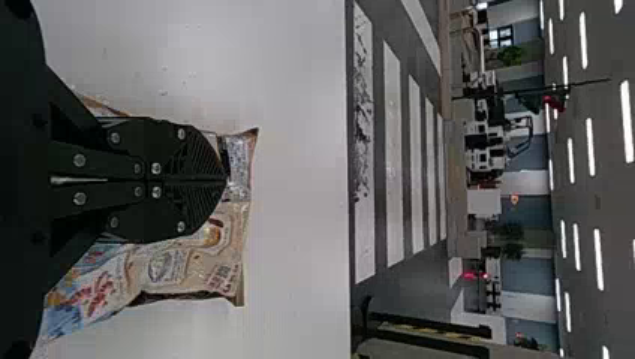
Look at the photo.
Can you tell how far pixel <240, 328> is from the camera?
14.4 inches
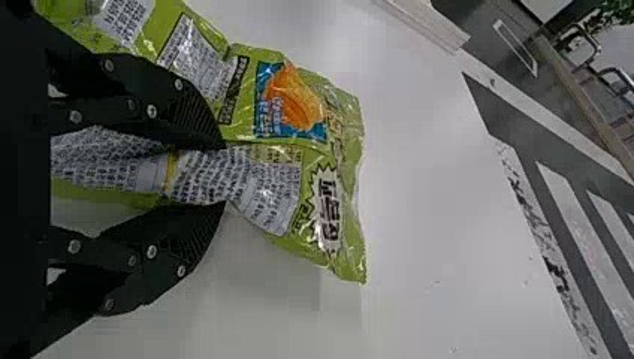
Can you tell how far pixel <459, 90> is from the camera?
22.0 inches
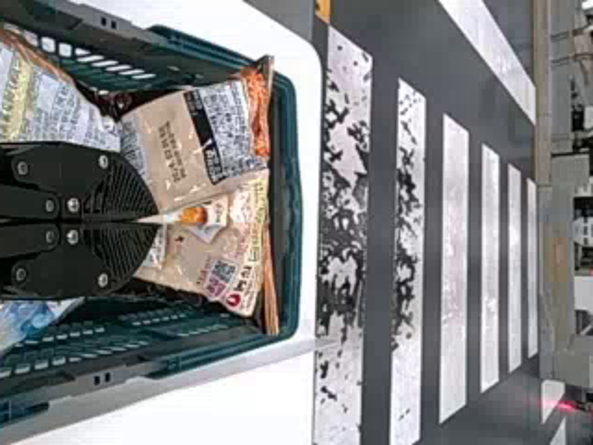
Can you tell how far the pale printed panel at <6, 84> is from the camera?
7.5 inches
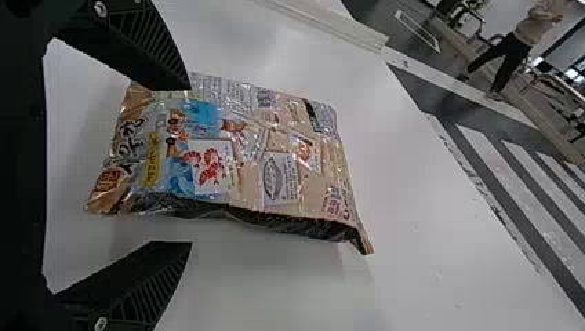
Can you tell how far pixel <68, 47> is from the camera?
10.7 inches
